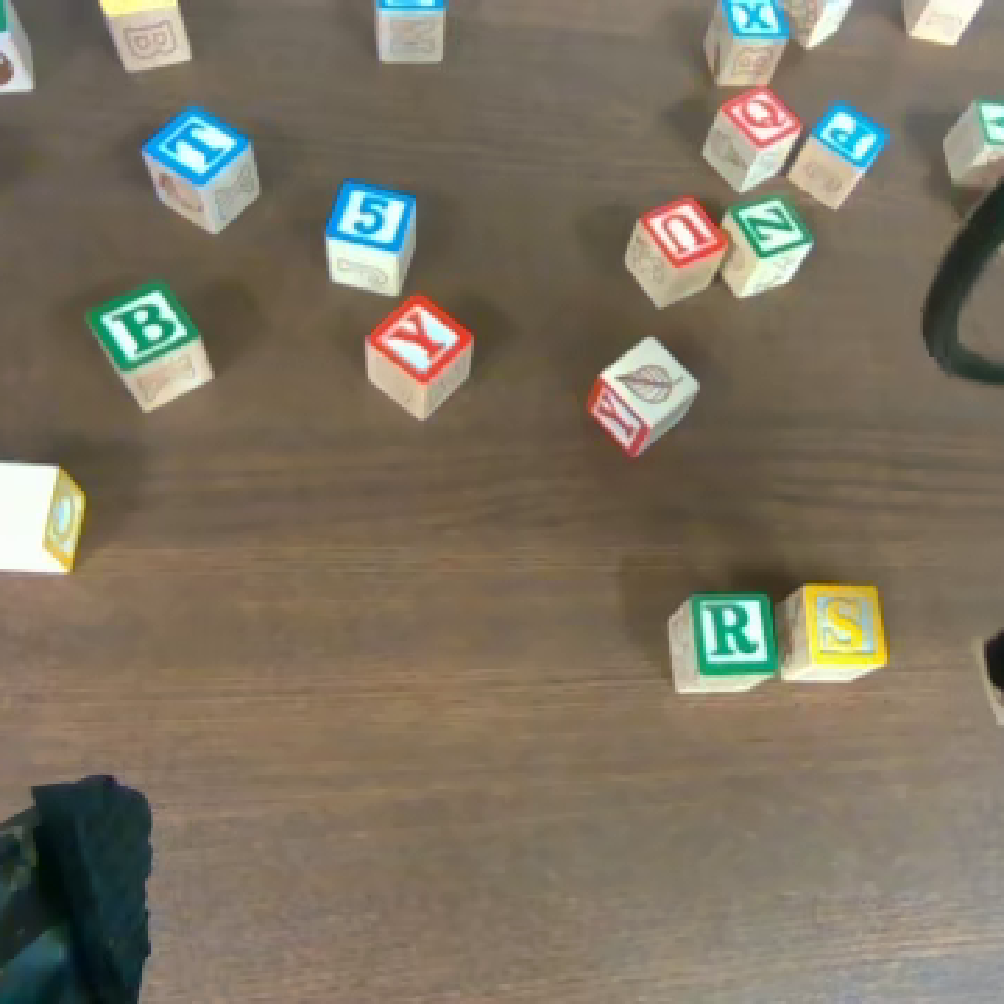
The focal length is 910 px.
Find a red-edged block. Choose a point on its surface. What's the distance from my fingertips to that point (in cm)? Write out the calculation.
Where the fingertips would meet: pixel (585, 824), depth: about 9.5 cm
Red-edged block: pixel (416, 347), depth: about 34.5 cm
Ahead = object depth - fingertip depth = 34.5 - 9.5 = 25.0 cm
Right of the fingertips: about -6.7 cm
Down from the fingertips: about -9.3 cm
Distance = sqrt(ahead^2 + right^2 + down^2) = sqrt(25.0^2 + (-6.7)^2 + (-9.3)^2) = 27.5 cm
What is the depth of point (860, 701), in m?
0.356
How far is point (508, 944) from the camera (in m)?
0.301
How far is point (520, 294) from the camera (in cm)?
39.9
